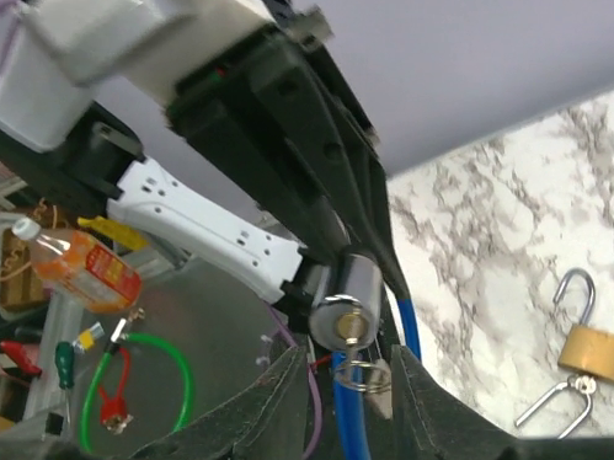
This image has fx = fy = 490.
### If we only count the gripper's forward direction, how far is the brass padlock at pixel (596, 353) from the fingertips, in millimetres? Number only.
195

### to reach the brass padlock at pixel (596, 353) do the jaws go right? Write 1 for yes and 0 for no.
1

